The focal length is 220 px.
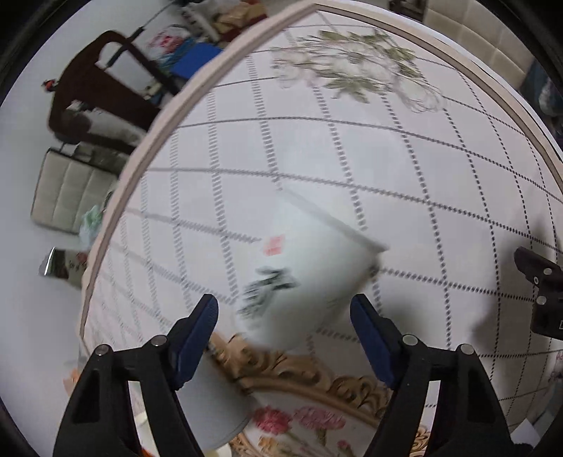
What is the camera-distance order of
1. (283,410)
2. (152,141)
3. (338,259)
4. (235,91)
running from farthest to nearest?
(152,141), (235,91), (283,410), (338,259)

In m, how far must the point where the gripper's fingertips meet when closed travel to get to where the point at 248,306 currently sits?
0.022

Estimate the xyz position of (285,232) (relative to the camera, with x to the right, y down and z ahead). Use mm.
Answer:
(1, -3, 115)

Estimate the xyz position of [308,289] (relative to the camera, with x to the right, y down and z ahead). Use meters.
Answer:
(0.014, 0.029, 0.117)

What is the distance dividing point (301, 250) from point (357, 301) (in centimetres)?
3.9

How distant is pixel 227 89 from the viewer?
0.214 m

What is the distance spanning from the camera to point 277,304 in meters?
0.121

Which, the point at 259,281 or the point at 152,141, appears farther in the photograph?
the point at 152,141

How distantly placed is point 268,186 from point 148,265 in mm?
181

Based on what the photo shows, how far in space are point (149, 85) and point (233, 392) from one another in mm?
2112

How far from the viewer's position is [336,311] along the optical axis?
0.162 m

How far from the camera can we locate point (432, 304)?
0.457 feet

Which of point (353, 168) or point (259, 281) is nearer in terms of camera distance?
point (259, 281)

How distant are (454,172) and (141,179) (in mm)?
366

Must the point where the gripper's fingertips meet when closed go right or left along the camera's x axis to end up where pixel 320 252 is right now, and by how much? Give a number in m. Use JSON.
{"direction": "right", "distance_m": 0.020}

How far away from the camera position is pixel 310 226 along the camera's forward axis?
10.9 centimetres

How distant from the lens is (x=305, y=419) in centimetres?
15.9

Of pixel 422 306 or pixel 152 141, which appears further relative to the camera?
pixel 152 141

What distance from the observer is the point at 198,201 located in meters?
0.211

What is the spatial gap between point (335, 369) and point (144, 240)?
26.2 centimetres

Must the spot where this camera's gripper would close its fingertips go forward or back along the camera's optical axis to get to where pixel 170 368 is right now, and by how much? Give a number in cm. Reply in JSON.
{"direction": "back", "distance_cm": 7.1}

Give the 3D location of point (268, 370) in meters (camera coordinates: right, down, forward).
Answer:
(-0.014, 0.123, 0.175)

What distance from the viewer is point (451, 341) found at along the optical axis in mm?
129

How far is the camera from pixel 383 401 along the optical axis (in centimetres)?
13.8

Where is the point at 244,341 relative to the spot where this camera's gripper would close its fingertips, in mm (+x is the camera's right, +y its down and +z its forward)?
(-36, 63, 56)

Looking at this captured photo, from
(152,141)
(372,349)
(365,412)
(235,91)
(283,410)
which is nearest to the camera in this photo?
(372,349)

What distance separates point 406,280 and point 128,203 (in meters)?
0.354
